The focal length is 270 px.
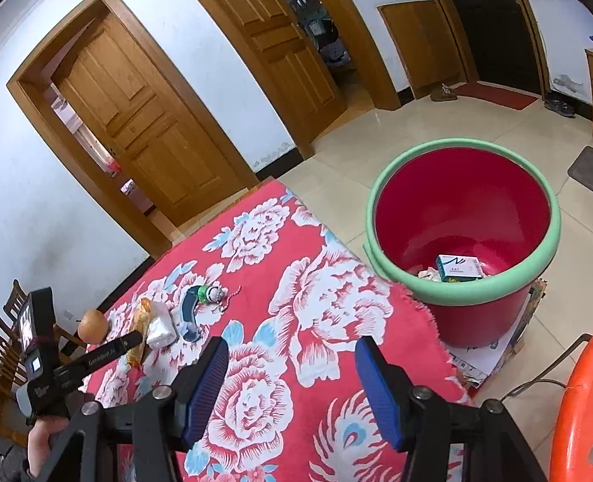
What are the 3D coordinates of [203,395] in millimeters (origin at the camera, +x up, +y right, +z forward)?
(-52, -32, 76)

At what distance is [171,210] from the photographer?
2.128m

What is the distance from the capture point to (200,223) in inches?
78.86

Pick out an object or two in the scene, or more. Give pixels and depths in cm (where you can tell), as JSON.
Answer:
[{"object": "orange stool", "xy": [591, 427]}, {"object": "small box", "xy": [460, 268], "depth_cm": 40.6}]

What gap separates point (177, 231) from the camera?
2.153 metres

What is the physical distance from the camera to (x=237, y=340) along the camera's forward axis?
0.237 meters

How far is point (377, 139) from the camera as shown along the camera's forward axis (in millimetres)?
1629

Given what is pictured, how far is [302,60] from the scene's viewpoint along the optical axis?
6.263 ft

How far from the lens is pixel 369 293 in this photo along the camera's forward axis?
0.675 ft

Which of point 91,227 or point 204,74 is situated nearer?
point 204,74

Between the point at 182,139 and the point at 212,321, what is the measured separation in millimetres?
1850

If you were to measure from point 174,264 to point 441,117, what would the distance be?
1.863m

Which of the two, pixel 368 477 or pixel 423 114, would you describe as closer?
pixel 368 477

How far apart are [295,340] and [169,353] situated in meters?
0.173

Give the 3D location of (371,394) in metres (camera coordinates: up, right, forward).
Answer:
(-0.058, 0.029, 0.087)

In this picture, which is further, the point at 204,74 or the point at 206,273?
the point at 204,74

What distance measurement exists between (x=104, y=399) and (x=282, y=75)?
219.1 cm

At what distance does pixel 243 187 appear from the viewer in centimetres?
201.4
